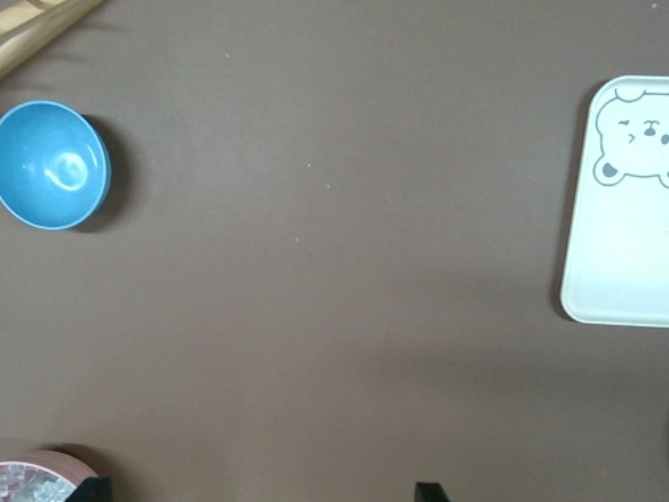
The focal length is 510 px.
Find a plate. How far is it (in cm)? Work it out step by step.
Position in the image: (640, 256)
Opposite edges: (637, 77), (637, 325)
Span in the image = 325 - 77 = 248 px
Real span ~ 27.2 cm
Depth = focal length * real span / span in the image = 510 * 27.2 / 248 = 55.9 cm
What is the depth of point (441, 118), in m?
0.563
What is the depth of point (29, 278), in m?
0.634
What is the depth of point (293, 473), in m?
0.663
